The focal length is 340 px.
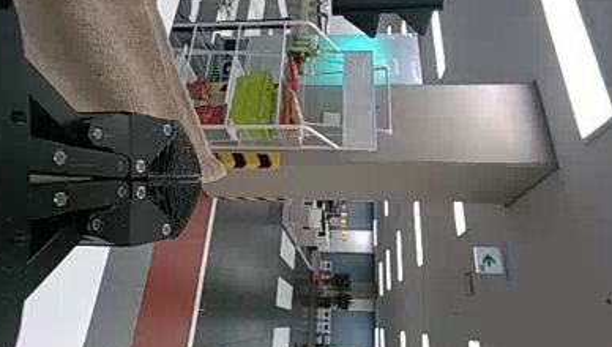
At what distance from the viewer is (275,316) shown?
618.6 cm

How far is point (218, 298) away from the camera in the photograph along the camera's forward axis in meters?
3.539

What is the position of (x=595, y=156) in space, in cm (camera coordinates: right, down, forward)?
(165.9, -9.4, 189.6)

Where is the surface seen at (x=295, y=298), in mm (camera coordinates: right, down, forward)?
(-248, 3102, 8425)

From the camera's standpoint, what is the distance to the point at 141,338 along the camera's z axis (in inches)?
85.65

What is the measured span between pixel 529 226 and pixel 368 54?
1.813 metres

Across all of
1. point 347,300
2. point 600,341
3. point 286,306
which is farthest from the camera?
point 347,300

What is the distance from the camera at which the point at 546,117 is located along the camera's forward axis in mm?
2374

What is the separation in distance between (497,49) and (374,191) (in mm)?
1902

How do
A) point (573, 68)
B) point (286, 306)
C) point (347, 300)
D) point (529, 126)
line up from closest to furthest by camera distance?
point (573, 68) < point (529, 126) < point (286, 306) < point (347, 300)

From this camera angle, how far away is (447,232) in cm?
469.6

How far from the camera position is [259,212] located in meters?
5.162

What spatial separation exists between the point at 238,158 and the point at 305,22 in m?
1.055

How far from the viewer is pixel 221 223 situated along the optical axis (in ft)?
12.038

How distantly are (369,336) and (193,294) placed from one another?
9.436 meters

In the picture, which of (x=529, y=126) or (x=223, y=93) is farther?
(x=223, y=93)

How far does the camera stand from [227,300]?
381.9 cm

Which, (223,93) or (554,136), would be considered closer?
(554,136)

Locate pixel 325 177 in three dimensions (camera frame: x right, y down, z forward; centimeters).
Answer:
(15.5, 3.2, 267.2)

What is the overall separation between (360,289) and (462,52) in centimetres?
877.4

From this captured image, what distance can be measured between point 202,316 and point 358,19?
282.0 centimetres

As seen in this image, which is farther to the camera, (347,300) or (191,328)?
(347,300)

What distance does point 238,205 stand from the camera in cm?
422.2
